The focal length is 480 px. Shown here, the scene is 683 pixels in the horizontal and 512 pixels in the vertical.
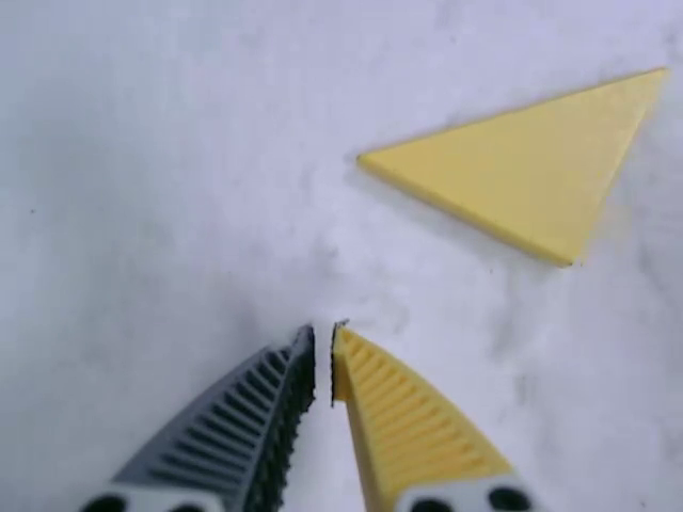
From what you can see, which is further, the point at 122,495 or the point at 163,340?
the point at 163,340

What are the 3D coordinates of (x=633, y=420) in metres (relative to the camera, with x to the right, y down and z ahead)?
(0.080, 0.045, 0.129)

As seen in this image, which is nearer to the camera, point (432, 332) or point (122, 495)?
point (122, 495)

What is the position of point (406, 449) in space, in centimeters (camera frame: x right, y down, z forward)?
(1.3, 3.5, 8.6)

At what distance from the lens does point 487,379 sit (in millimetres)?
131

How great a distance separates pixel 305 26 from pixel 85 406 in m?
0.124

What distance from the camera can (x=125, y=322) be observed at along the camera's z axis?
0.444ft

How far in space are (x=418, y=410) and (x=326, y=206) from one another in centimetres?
6.3

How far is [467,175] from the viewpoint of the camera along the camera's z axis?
0.131 metres

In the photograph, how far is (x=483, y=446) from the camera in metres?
0.086

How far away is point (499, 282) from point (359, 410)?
5.9cm

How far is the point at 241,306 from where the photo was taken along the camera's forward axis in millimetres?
134

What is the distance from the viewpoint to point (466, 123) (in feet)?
0.447

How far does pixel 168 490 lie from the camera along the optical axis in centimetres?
7.7

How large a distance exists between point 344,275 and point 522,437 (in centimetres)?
6.4

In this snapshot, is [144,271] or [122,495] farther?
[144,271]

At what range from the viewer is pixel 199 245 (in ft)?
0.448

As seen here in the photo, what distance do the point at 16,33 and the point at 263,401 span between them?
135 mm

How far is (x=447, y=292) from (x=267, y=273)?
0.050 meters

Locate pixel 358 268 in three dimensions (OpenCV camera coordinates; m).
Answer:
(0.008, 0.005, 0.134)

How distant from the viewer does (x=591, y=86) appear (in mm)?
137
